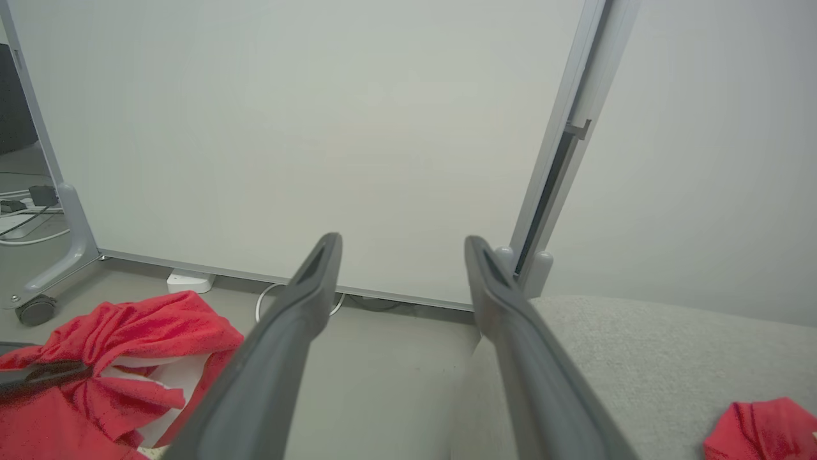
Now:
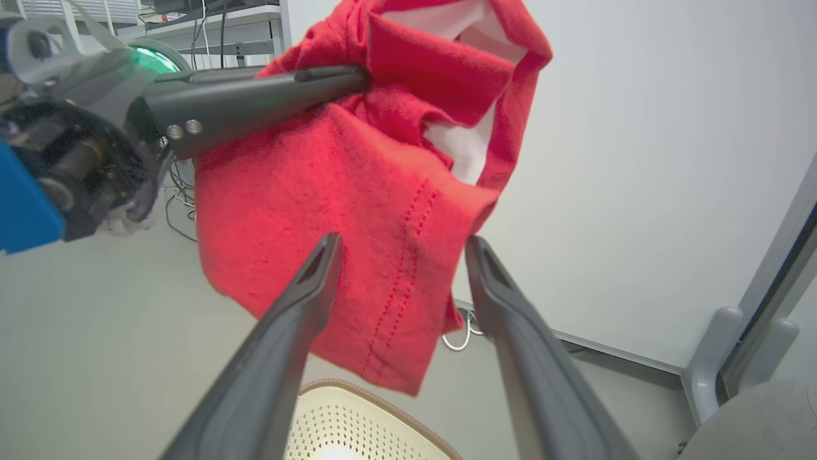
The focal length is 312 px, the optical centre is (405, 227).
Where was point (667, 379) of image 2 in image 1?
[467, 317]
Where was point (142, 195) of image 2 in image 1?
moved
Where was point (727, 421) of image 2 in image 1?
[482, 348]
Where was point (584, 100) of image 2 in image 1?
[361, 47]
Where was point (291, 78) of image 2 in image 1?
moved
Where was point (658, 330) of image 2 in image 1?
[453, 275]
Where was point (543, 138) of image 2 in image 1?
[327, 89]
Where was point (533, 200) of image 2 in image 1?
[328, 158]
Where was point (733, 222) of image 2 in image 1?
[497, 171]
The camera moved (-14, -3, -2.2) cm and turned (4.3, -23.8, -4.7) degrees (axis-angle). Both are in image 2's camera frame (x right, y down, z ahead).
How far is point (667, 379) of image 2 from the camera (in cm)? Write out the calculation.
Match in image 1: (467, 317)
Lens distortion: too large to triangulate
Depth: about 65.6 cm
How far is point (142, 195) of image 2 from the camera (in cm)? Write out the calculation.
Match in image 1: it moved, so can't triangulate
Depth: about 10.5 cm
